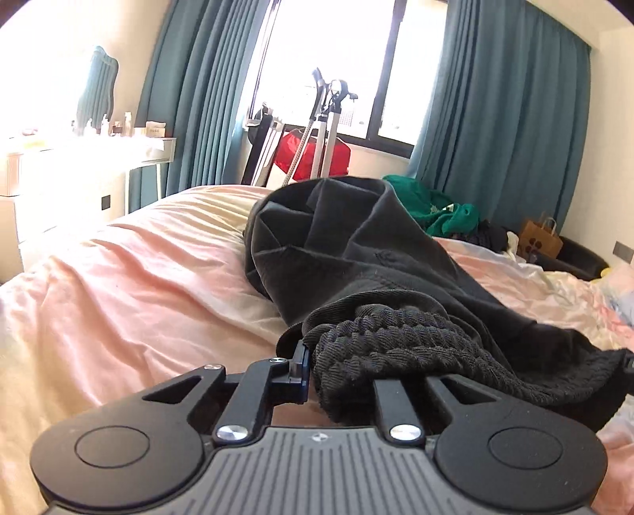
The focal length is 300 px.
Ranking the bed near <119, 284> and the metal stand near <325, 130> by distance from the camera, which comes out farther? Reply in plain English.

Between the bed near <119, 284> and the metal stand near <325, 130>, the greater distance from the camera belongs to the metal stand.

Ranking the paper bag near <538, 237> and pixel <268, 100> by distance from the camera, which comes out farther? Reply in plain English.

Between the paper bag near <538, 237> and pixel <268, 100>, the greater distance from the camera belongs to pixel <268, 100>.

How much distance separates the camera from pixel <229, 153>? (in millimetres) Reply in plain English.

The estimated depth of pixel <229, 153> from the camera is 1707 millimetres.

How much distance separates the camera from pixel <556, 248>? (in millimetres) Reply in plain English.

In camera coordinates, pixel <556, 248> has a depth of 1409 millimetres.

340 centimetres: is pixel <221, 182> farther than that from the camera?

no

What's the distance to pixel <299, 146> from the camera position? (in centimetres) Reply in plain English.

From the lens, pixel <299, 146> is about 122.8 centimetres away.

